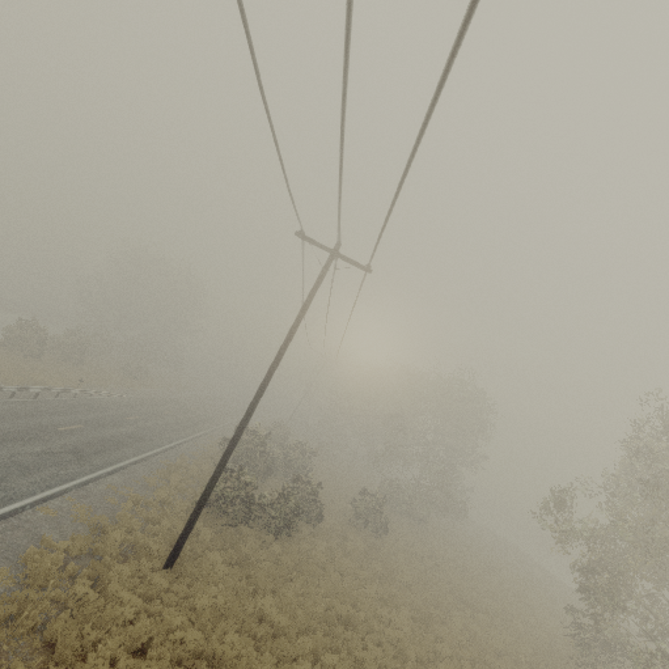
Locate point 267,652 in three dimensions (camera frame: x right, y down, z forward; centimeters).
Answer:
(-183, 883, 1108)

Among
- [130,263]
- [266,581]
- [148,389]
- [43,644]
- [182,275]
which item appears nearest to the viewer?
[43,644]

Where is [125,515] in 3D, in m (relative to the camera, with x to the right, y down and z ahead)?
(-7.28, 6.39, 14.67)

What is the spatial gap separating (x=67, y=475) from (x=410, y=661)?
14.6 meters

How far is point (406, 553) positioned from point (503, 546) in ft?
85.8

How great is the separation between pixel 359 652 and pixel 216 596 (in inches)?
191

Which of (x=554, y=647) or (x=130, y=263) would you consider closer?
(x=554, y=647)

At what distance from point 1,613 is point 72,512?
631 centimetres

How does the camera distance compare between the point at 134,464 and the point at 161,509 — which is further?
the point at 134,464

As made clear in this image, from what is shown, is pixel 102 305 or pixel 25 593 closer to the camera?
pixel 25 593

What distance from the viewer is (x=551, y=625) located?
23981 mm

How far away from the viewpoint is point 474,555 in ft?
107

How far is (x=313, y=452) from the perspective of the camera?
108 ft

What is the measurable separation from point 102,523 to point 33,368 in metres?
23.4

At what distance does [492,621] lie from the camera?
20886mm

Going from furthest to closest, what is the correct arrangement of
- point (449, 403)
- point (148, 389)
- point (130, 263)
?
point (130, 263)
point (148, 389)
point (449, 403)

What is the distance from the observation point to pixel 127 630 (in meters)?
9.73

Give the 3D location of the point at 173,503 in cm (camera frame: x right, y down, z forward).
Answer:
(-719, 769, 1879)

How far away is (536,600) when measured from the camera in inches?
1093

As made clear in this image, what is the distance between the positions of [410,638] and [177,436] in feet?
69.1
